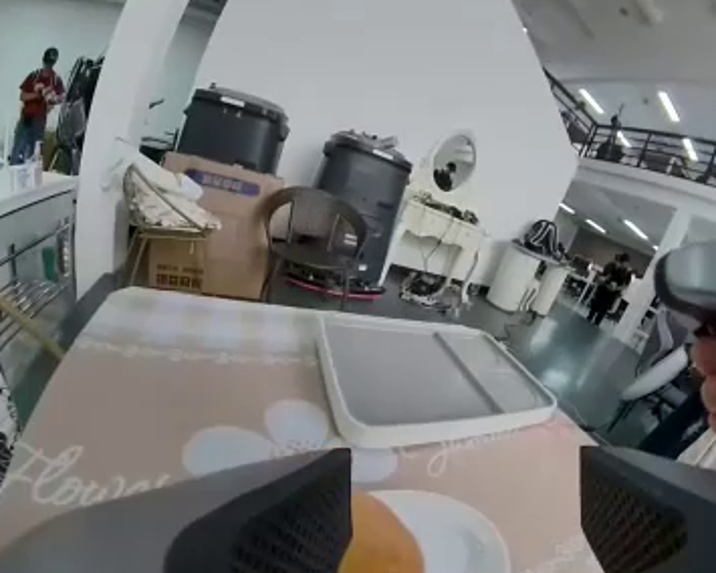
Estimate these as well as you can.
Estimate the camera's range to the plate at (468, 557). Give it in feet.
0.5 ft
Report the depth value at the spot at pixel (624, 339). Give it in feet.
10.9 ft
